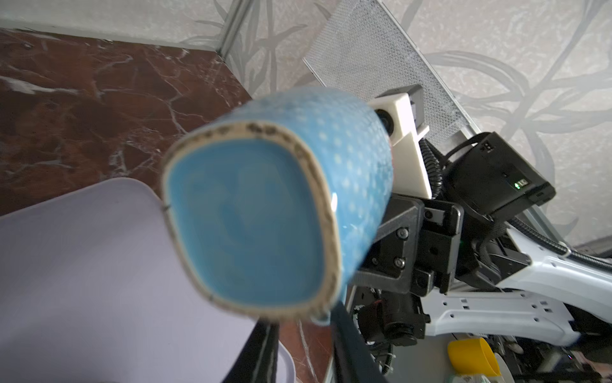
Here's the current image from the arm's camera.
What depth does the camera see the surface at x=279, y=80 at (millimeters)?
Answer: It's about 671 mm away.
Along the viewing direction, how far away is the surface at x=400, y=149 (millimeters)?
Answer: 160 mm, roughly.
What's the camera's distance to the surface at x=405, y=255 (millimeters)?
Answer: Close to 151 mm.
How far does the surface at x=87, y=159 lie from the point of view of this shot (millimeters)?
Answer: I'd say 299 mm.
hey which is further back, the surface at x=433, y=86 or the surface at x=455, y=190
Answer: That's the surface at x=433, y=86.
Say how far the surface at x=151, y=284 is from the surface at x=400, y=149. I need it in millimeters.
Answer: It's about 324 mm.
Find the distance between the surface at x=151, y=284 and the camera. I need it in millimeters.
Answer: Somewhere near 276 mm.
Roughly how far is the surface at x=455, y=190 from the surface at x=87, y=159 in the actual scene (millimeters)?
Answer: approx 463 mm
